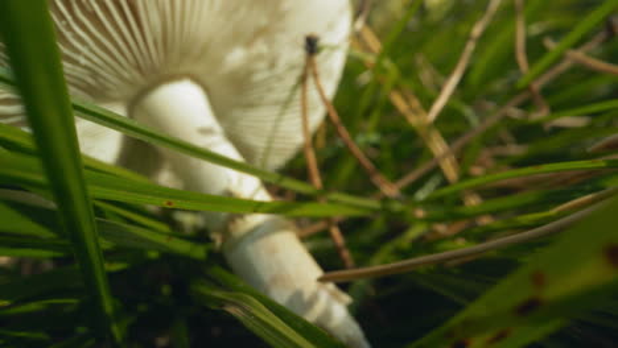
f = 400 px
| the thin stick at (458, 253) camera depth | 9.0 centimetres |
